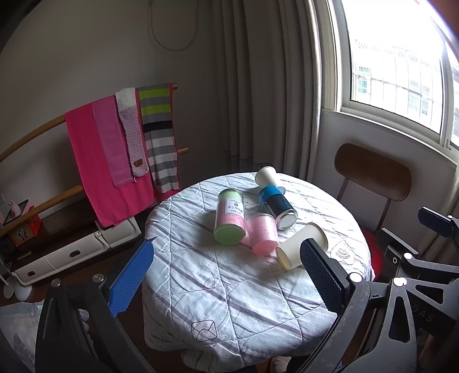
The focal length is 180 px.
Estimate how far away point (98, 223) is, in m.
0.963
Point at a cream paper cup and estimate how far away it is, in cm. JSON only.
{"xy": [287, 251], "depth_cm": 28.0}
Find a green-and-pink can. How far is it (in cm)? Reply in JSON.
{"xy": [230, 222], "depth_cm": 34.5}
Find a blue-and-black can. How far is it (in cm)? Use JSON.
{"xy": [271, 200], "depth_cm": 41.2}
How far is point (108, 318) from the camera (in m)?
0.042
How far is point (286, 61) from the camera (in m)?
0.744
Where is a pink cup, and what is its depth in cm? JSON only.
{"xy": [262, 229], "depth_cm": 32.8}
